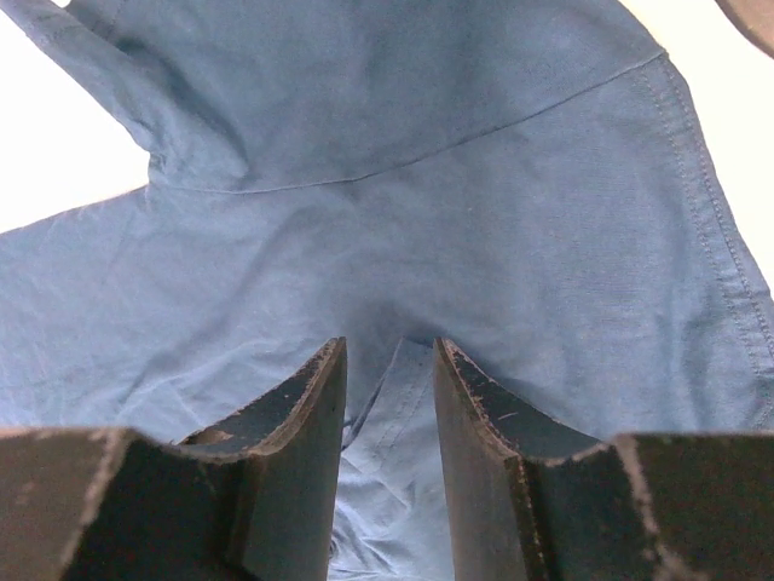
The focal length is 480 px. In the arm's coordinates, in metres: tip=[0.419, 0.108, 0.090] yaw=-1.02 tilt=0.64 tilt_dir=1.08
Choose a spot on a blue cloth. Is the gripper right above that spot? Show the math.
Blue cloth: at (481, 174)
Going straight down, the gripper lands at: (446, 282)
Error right in the image ≈ 0.014 m
Error up in the image ≈ 0.048 m
Image right, in the arm's axes = (cos(yaw), sin(yaw)) = (cos(-1.02), sin(-1.02)) = (0.523, -0.852)
Image up, in the arm's axes = (-sin(yaw), cos(yaw)) = (0.852, 0.523)
Move = error right · image right + error up · image up = 0.014 · (0.523, -0.852) + 0.048 · (0.852, 0.523) = (0.048, 0.013) m
Goal = tip + move = (0.419, 0.108) + (0.048, 0.013) = (0.467, 0.121) m
Distance to move = √(0.048² + 0.013²) = 0.050 m
Lined up (within 0.02 m)? 0.050 ≥ 0.02, so no
